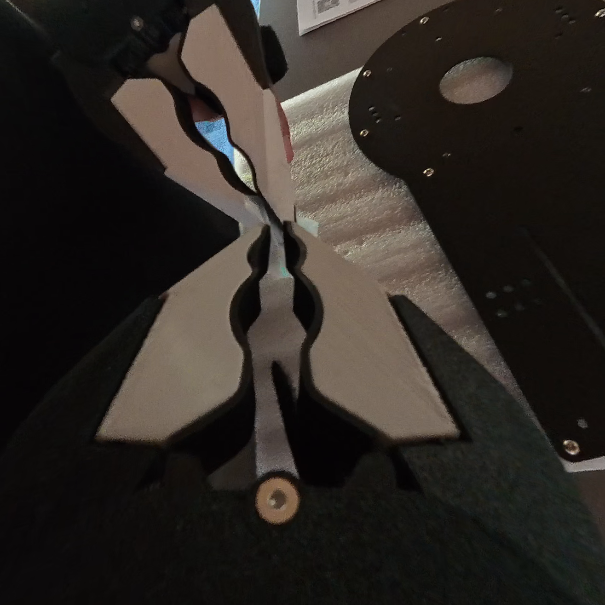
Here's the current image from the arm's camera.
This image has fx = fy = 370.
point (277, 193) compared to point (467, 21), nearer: point (277, 193)
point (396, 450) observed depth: 6.6 centimeters
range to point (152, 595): 4.6 centimeters
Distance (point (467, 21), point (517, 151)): 11.6 centimeters
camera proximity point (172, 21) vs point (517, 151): point (172, 21)
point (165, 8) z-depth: 13.8 centimeters
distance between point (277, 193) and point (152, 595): 14.2 centimeters
